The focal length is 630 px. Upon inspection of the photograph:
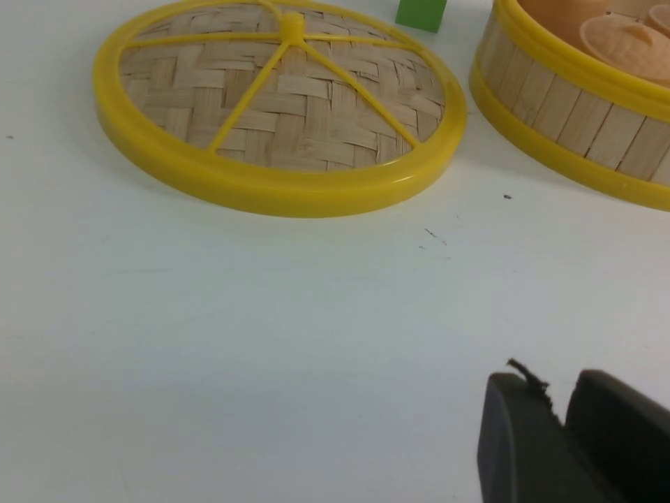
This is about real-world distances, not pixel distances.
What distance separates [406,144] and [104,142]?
0.16 m

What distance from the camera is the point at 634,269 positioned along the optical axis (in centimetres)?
33.0

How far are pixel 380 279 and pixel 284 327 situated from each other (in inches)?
2.17

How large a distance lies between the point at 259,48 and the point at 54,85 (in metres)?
0.12

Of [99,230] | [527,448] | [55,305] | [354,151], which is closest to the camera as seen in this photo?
[527,448]

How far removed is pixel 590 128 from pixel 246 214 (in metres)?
0.20

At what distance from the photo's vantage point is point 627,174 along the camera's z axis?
0.37m

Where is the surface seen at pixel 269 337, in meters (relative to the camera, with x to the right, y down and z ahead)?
(-0.027, 0.036, 0.258)

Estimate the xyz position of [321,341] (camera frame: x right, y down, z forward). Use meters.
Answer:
(-0.006, 0.038, 0.261)

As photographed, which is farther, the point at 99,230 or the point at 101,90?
the point at 101,90

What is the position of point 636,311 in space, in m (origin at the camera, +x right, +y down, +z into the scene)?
(0.142, 0.029, 0.307)

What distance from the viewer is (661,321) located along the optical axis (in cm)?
30.5

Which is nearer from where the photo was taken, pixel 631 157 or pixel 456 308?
pixel 456 308

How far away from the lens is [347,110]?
1.124 feet

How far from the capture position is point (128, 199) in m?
0.30

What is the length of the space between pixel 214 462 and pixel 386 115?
21.2cm

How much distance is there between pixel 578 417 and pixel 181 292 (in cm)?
19.2

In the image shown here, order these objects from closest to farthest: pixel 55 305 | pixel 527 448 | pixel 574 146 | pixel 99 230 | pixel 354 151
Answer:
pixel 527 448 → pixel 55 305 → pixel 99 230 → pixel 354 151 → pixel 574 146

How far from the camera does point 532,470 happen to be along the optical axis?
87mm

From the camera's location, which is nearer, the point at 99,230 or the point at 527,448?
the point at 527,448

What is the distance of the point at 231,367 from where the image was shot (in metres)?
0.24

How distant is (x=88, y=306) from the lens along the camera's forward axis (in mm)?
254

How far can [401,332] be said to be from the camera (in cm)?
27.3
